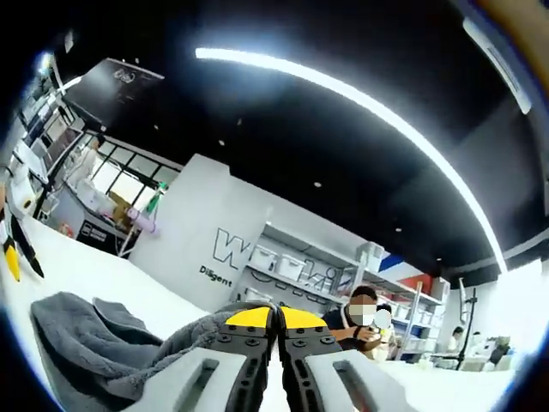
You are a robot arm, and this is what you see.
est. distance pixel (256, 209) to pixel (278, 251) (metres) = 0.78
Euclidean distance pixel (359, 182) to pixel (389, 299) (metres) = 2.37
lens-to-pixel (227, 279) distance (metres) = 2.48
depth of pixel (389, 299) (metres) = 2.79
